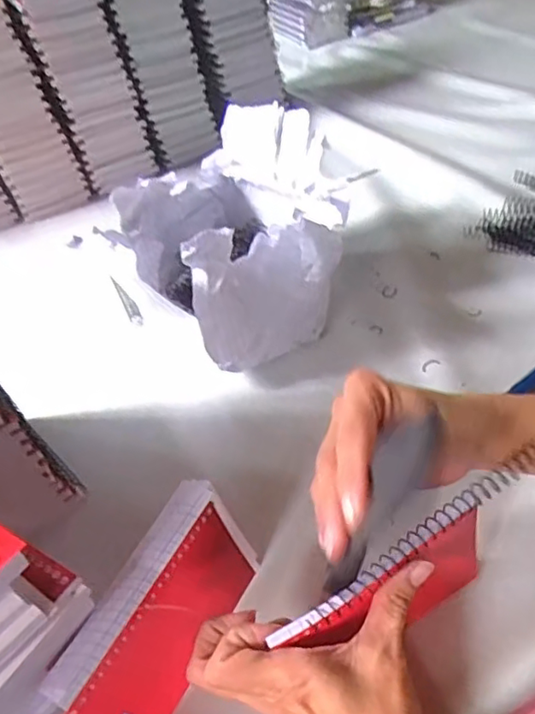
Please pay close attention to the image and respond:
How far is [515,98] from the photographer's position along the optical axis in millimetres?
840

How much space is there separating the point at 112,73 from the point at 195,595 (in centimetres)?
64.9

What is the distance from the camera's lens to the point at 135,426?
52.0 cm

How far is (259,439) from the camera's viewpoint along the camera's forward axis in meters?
0.48

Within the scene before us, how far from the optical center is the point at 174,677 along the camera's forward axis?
0.33 metres

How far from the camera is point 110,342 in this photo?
0.64 m

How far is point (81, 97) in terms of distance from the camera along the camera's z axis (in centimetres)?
79.0

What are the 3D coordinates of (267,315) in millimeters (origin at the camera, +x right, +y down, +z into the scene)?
(5, -29, 511)

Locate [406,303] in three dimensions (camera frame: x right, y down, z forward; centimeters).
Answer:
(13.5, -4.6, 56.5)

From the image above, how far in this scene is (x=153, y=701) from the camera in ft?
1.04

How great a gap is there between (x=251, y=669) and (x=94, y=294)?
50.3 centimetres

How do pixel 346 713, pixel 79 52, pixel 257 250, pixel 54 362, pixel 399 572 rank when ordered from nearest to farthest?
pixel 346 713 < pixel 399 572 < pixel 257 250 < pixel 54 362 < pixel 79 52

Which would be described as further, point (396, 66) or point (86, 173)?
point (396, 66)

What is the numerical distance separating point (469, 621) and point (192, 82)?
0.75 m

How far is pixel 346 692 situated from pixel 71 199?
0.73 m

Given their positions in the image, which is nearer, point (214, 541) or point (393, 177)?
point (214, 541)

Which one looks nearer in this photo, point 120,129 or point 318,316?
point 318,316

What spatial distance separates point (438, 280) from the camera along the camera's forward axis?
0.59 m

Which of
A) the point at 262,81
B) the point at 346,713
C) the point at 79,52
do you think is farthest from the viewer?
the point at 262,81

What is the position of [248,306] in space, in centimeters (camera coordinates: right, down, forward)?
(-1.1, -3.5, 49.6)

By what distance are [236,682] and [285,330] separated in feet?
1.06

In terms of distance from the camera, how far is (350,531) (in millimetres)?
245

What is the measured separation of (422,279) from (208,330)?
0.752ft
